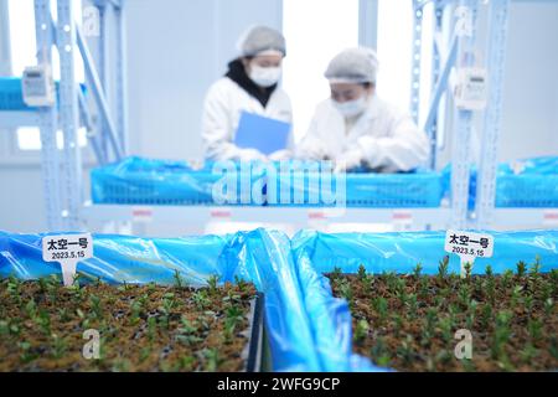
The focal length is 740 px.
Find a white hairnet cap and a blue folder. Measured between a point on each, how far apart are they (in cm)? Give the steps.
White hairnet cap: pixel (354, 66), depth ~ 275.6 cm
Blue folder: pixel (262, 133), depth ~ 289.7 cm
Difference across the image ~ 41.7 cm
Depth difference = 289.7 - 275.6 = 14.1 cm
Total distance = sqrt(difference across the image**2 + depth difference**2) = sqrt(41.7**2 + 14.1**2) = 44.0 cm
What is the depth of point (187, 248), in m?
1.937
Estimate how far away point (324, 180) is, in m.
2.526
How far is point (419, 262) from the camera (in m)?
1.958
